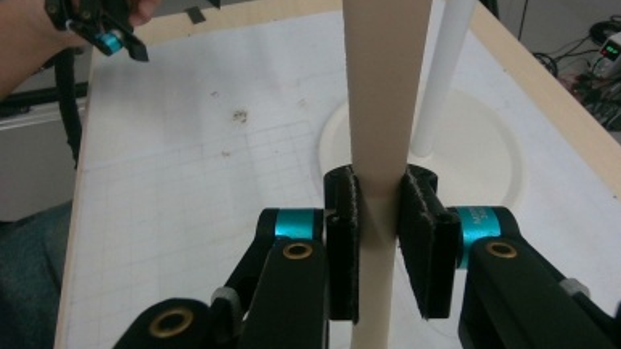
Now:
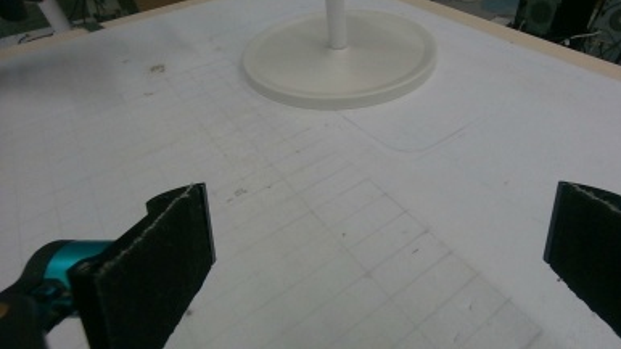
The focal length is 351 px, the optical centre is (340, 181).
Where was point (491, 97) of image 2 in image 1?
hidden
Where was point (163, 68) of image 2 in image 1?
[245, 117]
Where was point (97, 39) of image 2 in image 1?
[194, 45]
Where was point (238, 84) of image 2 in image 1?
[309, 168]
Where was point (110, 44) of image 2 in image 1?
[204, 59]
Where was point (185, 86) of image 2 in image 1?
[261, 152]
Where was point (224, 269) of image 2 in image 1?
out of view
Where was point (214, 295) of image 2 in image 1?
out of view
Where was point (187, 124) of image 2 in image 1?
[251, 214]
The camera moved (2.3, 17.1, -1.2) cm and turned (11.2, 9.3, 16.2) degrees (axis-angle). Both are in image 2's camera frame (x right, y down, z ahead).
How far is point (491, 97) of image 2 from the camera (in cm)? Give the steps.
Match in image 1: hidden, so can't triangulate
Estimated depth ≈ 30.9 cm
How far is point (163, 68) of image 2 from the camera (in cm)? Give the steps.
Match in image 1: (245, 117)
Lens distortion: small
Corrected for the turn = (245, 117) rotated by (-11.2, -9.3, -16.2) degrees = (177, 223)
Disparity in y = 223 − 68 = 155 px
Pixels from centre = 223 − 181 = 42 px
Depth = (focal length × move down − pixels from centre × move ahead) / disparity = (351 × 17.1 − 42 × (-1.2)) / 155 = (6002.1 − (-50.4)) / 155 = 6052.5 / 155 = 39.0 cm
